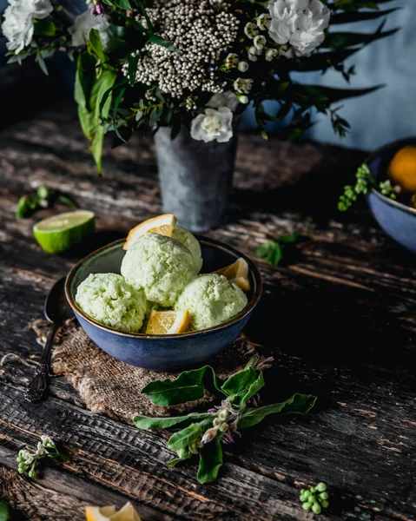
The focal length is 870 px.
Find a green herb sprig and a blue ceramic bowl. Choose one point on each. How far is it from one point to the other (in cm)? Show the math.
Green herb sprig: at (215, 418), depth ≈ 58.9 cm
Blue ceramic bowl: at (162, 345), depth ≈ 60.4 cm
Offset in the image plane ≈ 6.1 cm
Depth offset = 60.4 - 58.9 = 1.5 cm
Straight-line distance = √(offset in the image plane² + depth offset²) = √(6.1² + 1.5²) = 6.3 cm
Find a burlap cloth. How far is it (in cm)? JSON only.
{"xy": [124, 378], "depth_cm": 65.2}
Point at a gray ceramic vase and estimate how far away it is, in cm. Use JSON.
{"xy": [195, 178], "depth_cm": 81.9}
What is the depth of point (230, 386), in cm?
61.0
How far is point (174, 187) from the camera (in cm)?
83.6
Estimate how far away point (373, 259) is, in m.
0.815
